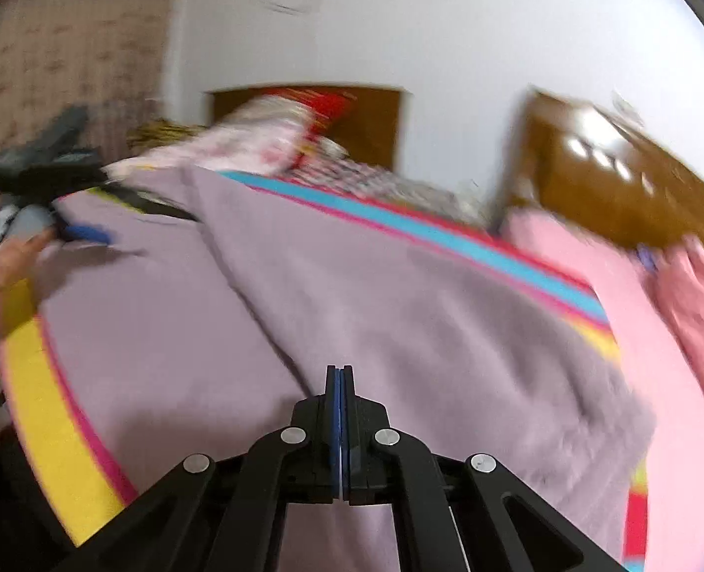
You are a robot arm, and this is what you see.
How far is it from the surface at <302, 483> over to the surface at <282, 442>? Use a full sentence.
The surface at <282, 442> lies at a distance from the surface at <302, 483> of about 1.3cm.
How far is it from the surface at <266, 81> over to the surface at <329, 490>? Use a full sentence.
The surface at <329, 490> lies at a distance from the surface at <266, 81> of about 215.9cm.
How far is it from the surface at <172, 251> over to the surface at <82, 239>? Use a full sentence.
The surface at <82, 239> lies at a distance from the surface at <172, 251> of about 11.7cm.
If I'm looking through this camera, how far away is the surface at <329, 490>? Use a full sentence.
The surface at <329, 490> sits 6.0cm from the camera.
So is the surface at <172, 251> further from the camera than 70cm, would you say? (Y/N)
N
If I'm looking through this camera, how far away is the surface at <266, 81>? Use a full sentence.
From the lens, the surface at <266, 81> is about 162.0cm away.
